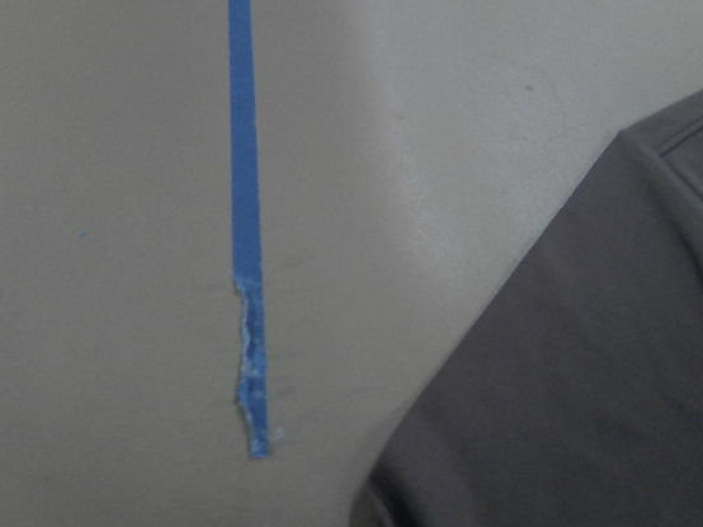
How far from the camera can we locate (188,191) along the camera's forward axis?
21.7 cm

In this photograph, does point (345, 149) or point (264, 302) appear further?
point (345, 149)

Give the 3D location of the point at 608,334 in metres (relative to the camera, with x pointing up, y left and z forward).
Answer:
(-0.024, -0.087, 0.201)

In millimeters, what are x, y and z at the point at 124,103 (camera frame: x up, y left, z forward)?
(64, 90, 235)

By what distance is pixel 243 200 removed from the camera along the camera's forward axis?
0.22 m

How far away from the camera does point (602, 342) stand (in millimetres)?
199

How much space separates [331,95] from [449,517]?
6.48 inches

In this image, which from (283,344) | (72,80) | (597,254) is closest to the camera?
(283,344)

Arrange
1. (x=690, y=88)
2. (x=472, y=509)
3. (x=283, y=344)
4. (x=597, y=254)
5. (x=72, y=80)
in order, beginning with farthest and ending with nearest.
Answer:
(x=690, y=88) > (x=72, y=80) > (x=597, y=254) > (x=283, y=344) > (x=472, y=509)

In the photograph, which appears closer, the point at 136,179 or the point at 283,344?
the point at 283,344

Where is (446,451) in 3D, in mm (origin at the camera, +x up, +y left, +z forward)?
(-57, -29, 178)

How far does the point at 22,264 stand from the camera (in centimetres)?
19.9

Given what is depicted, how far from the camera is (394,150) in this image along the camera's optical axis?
233 mm

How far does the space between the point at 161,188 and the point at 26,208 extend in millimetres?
47

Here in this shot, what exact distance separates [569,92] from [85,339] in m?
0.21

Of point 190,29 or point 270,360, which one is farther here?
point 190,29

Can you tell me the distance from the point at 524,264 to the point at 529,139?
6.0cm

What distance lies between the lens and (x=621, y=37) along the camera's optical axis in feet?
0.90

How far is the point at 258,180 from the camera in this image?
22.1 cm

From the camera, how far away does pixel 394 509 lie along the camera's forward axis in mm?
169

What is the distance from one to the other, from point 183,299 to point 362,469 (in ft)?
0.26

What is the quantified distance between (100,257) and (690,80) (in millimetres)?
257

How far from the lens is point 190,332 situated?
191 mm
